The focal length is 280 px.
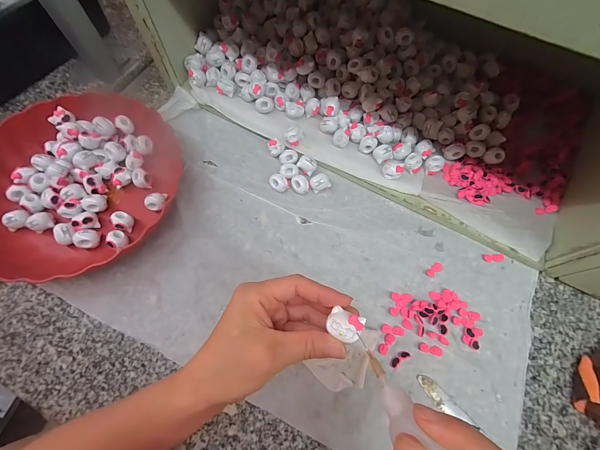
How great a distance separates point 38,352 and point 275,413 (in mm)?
261

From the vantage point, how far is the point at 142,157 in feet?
1.258

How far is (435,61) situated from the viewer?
1.413 feet

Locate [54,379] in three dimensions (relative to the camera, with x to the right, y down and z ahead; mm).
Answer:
(-255, 160, 293)

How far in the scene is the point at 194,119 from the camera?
16.48 inches

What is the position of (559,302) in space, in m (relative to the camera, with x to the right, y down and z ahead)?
(0.314, 0.094, 0.341)

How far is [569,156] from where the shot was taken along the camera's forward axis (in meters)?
0.387

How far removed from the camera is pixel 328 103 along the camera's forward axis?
1.262 ft

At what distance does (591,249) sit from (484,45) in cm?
33.2

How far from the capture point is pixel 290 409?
28.9 cm

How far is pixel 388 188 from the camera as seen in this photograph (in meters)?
0.375

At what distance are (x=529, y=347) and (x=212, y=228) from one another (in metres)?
0.395

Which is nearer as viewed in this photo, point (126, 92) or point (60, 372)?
point (60, 372)

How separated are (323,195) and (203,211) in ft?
0.526

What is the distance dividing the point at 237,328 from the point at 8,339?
298 mm

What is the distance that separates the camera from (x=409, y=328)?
0.321m

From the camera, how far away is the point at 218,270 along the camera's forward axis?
33.5 centimetres

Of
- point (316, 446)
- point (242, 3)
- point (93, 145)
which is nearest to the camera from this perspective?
point (316, 446)

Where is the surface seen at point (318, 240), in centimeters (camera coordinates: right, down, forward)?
(2.3, 1.9, 35.7)

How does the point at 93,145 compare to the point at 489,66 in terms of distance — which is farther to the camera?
the point at 489,66

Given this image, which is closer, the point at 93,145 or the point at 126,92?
the point at 93,145

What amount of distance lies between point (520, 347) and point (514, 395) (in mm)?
51

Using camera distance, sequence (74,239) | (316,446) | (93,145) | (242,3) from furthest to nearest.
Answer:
(242,3), (93,145), (74,239), (316,446)
